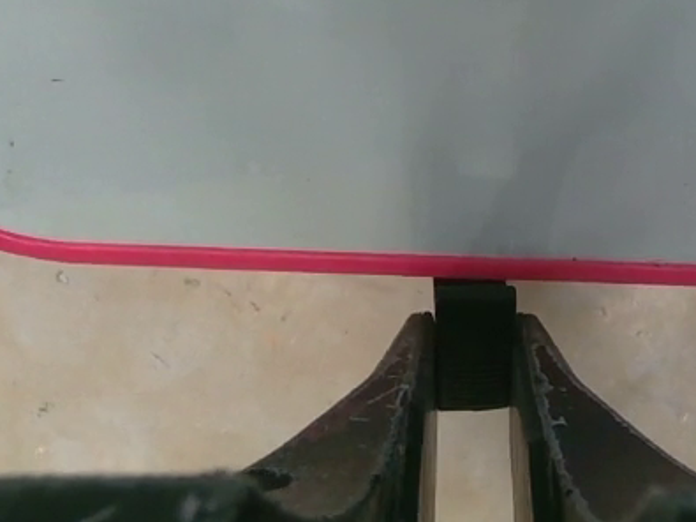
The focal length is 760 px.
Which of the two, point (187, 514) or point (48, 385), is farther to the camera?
point (48, 385)

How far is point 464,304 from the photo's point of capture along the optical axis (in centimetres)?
14.3

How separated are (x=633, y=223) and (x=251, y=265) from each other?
0.081 m

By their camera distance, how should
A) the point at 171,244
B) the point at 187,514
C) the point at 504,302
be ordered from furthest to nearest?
the point at 171,244, the point at 504,302, the point at 187,514

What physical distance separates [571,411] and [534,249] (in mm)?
67

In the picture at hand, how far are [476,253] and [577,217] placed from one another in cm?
2.2

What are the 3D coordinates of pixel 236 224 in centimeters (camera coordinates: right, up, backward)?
(-2.2, 0.8, -16.4)

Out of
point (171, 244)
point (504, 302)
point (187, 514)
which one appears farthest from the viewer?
point (171, 244)

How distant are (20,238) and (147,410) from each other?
46mm

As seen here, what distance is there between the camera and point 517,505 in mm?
156

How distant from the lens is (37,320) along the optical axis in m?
0.186

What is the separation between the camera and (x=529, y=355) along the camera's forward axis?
0.383 feet

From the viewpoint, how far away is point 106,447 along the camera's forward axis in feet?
0.625

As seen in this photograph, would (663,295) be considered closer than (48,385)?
Yes

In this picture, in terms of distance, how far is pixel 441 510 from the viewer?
6.97 inches

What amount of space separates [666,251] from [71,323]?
0.131m

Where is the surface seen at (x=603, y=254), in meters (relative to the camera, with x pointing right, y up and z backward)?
(0.053, 0.001, -0.153)

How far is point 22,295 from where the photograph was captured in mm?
185

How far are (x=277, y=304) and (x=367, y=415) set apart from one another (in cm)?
8.1

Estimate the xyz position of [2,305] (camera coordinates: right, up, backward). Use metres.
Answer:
(-0.075, -0.010, -0.187)

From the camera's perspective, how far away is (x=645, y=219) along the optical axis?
145 mm

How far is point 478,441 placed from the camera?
17.1 centimetres
